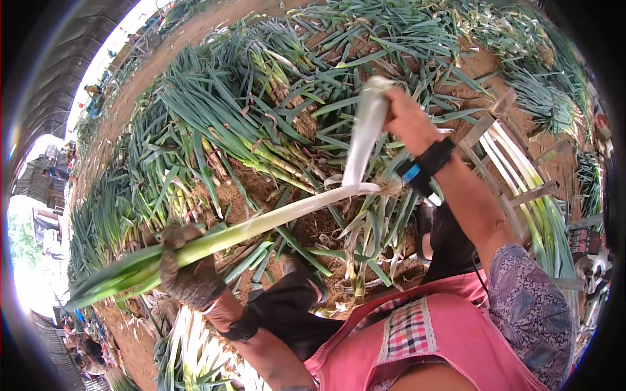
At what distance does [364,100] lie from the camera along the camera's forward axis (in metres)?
0.31

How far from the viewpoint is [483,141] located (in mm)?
465

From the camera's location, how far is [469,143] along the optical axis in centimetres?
49.6

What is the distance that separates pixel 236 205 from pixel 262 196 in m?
0.13

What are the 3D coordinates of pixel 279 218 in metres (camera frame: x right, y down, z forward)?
(-0.050, 0.022, 0.286)

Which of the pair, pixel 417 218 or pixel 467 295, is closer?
pixel 467 295

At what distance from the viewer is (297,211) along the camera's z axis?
0.30 m

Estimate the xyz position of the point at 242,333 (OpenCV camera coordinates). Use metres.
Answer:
(-0.106, 0.189, 0.235)

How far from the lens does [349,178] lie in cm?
34.3

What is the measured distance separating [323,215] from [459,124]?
745mm

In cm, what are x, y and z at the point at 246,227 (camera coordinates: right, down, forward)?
(-9.2, 3.2, 25.8)

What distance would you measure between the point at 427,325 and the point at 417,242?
0.53 metres

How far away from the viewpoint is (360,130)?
12.72 inches

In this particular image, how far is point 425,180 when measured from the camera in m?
0.28

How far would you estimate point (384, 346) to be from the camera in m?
0.20

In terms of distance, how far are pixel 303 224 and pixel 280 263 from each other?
0.568ft

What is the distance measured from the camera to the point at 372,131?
30.8 centimetres

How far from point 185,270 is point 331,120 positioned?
0.80 meters

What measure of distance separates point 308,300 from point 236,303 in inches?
12.29
